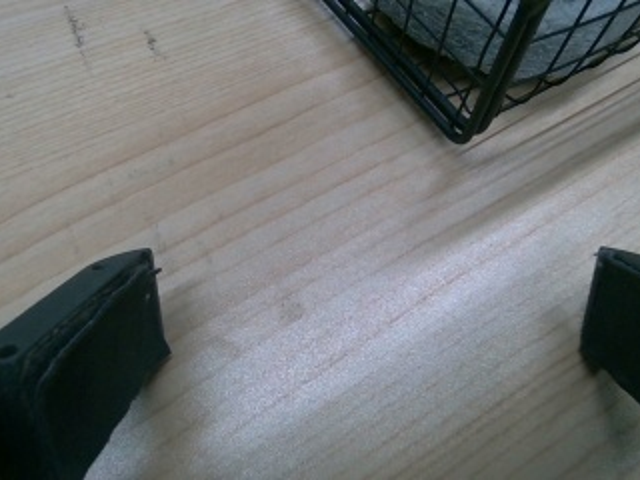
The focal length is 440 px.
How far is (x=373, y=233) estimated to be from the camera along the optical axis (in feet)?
0.36

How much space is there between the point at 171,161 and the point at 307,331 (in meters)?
0.06

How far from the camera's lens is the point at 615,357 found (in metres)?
0.08

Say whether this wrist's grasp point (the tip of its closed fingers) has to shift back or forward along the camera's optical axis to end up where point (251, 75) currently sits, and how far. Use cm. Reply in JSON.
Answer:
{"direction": "forward", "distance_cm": 2.1}

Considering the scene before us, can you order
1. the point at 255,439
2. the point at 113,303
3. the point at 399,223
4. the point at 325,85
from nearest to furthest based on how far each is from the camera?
1. the point at 113,303
2. the point at 255,439
3. the point at 399,223
4. the point at 325,85

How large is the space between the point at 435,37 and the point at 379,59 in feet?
0.06

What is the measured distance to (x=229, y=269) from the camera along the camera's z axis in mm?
106

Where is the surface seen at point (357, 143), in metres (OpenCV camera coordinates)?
(0.010, -0.027, 0.123)

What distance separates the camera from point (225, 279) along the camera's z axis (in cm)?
10.5

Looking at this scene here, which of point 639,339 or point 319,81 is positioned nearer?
point 639,339

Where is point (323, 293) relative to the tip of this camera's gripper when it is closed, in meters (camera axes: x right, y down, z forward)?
(-0.011, 0.005, -0.010)

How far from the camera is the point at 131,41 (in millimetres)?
142

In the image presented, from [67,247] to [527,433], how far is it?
11.5 centimetres

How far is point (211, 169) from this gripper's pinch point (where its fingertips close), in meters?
0.05

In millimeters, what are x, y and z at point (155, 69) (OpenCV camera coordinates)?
(-52, -54, 136)

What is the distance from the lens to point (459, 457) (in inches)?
3.43

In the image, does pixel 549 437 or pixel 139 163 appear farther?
pixel 139 163

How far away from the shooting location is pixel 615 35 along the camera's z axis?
12.2cm

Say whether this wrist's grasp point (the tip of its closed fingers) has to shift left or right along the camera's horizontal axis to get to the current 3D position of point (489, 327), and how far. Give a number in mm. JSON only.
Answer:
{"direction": "right", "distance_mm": 27}

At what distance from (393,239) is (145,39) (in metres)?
0.11

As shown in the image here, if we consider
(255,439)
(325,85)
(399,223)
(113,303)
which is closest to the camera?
(113,303)

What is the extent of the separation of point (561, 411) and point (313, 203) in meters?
0.07

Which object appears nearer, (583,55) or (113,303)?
(113,303)

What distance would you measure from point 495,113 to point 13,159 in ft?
0.42

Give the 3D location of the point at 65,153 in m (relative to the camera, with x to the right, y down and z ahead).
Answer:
(-0.072, -0.024, 0.122)

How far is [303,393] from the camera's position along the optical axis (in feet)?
0.31

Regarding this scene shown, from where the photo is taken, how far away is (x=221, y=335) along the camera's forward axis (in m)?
0.10
